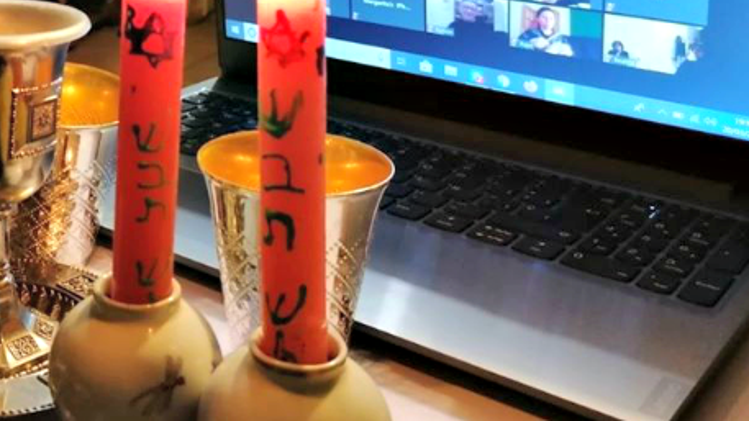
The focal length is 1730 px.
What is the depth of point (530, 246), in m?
0.730
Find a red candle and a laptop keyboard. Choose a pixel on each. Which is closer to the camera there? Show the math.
Red candle: at (290, 151), depth: about 52.3 cm
Laptop keyboard: at (535, 210), depth: about 76.7 cm
Depths: 52.3 < 76.7
Answer: red candle
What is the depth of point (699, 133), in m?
0.801
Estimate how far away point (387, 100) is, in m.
0.927
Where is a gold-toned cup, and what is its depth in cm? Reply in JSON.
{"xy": [71, 179], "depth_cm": 68.7}
